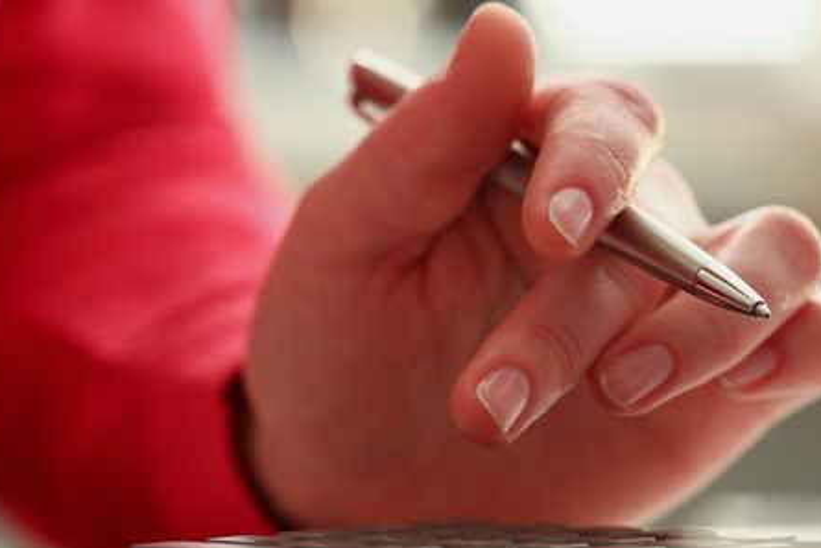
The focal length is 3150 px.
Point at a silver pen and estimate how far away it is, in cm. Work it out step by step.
Pixel: (617, 237)
Opposite edges: (349, 67), (764, 314)
Apparent span = sqrt((764 - 349)**2 + (314 - 67)**2) = 483 px
Physical span ~ 11.8 cm
Depth = focal length * physical span / apparent span = 3150 * 11.8 / 483 = 77.0 cm
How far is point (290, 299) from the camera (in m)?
0.881
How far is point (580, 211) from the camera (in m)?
0.760
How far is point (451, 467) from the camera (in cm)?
83.2
